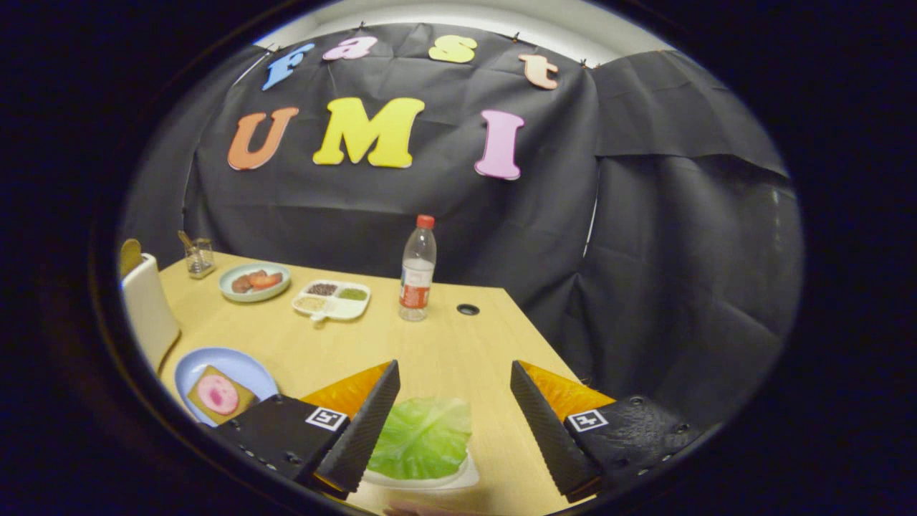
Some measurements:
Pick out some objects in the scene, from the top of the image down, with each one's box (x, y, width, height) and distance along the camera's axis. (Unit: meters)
yellow letter: [313, 97, 112, 71]; 0.573 m
clear plastic bottle: [399, 214, 37, 107]; 0.424 m
white divided tray: [292, 280, 78, 40]; 0.436 m

